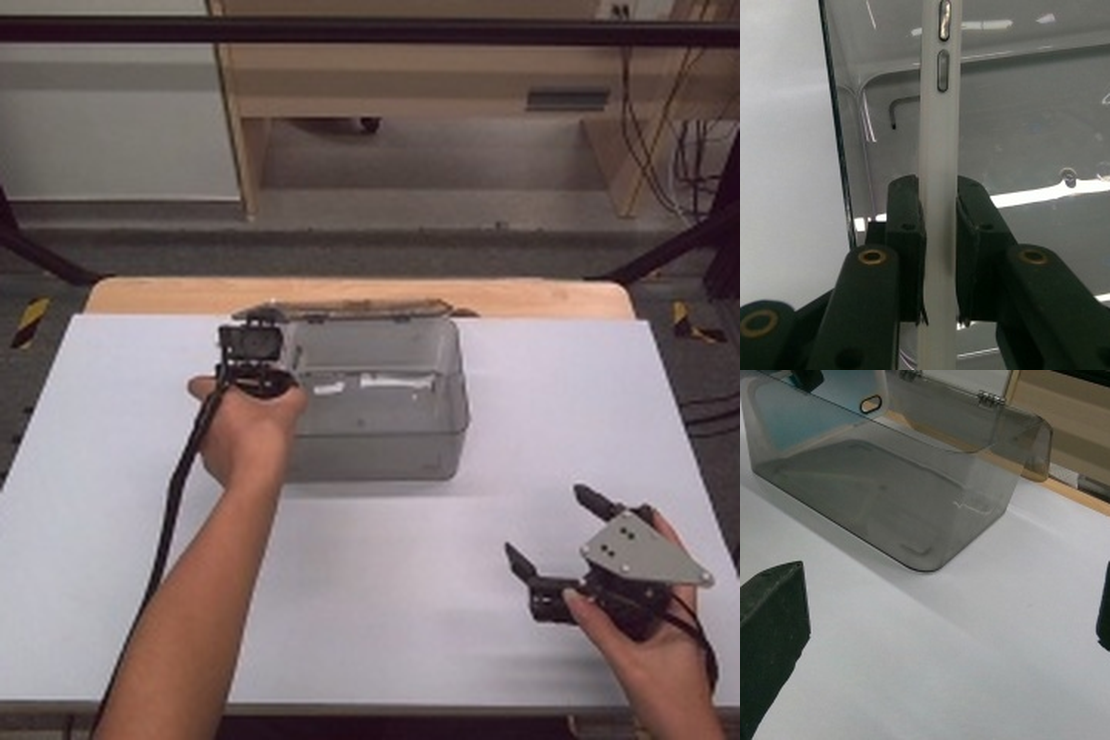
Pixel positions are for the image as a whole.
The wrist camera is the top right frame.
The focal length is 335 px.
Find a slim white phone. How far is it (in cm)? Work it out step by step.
Position in the image: (939, 116)
Edge pixels: (919, 185), (956, 185)
Size in the image = 956 - 919 = 37 px
True size ≈ 1.0 cm
Distance from the camera = focal length · true size / size in the image = 335 · 1.0 / 37 = 9.1 cm
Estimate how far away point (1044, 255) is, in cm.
7.3
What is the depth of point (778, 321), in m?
0.06
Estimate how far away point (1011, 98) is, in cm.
20.1
